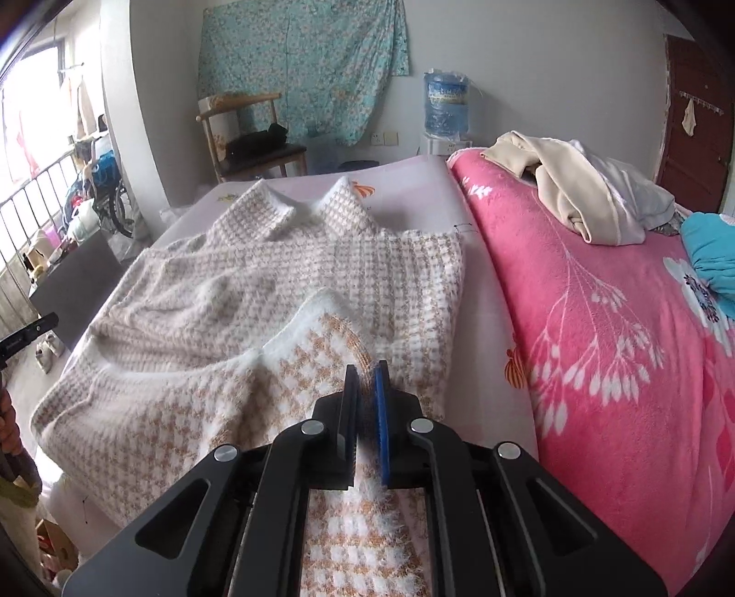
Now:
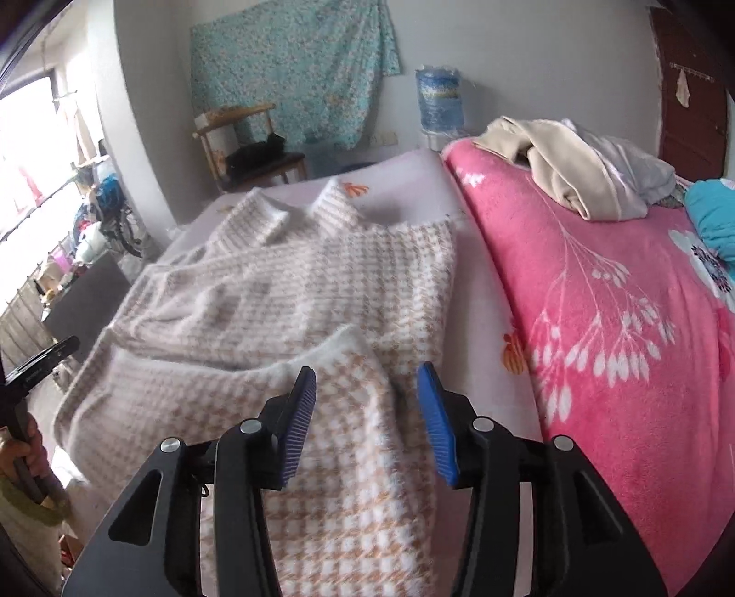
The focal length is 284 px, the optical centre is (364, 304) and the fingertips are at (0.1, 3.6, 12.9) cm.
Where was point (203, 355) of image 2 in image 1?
[205, 350]
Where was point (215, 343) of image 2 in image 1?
[219, 338]
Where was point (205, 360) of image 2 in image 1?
[207, 356]
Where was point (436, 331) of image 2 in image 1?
[446, 343]
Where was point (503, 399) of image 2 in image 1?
[502, 411]
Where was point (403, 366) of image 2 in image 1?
[415, 374]
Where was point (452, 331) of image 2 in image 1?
[458, 343]
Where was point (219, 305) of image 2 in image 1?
[223, 299]
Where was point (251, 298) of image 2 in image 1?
[256, 295]
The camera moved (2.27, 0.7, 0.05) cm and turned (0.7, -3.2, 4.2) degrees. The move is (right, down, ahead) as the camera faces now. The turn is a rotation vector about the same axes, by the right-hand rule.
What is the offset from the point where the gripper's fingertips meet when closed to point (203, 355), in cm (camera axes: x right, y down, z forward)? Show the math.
Match in image 1: (205, 350)
Lens distortion: too large to triangulate
Depth ≈ 21.8 cm
Right of the camera ≈ -14.2 cm
Down from the camera ≈ 4.5 cm
Offset = (right, down, depth) - fingertips = (-14.2, 4.5, 21.8) - (0.1, 3.6, 12.9) = (-14.3, 0.9, 8.9) cm
Between the fingers? no
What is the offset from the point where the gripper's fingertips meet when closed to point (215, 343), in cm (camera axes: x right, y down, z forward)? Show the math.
Match in image 1: (219, 338)
Lens distortion: too large to triangulate
Depth ≈ 22.4 cm
Right of the camera ≈ -13.2 cm
Down from the camera ≈ 3.4 cm
Offset = (right, down, depth) - fingertips = (-13.2, 3.4, 22.4) - (0.1, 3.6, 12.9) = (-13.3, -0.2, 9.5) cm
Between the fingers? no
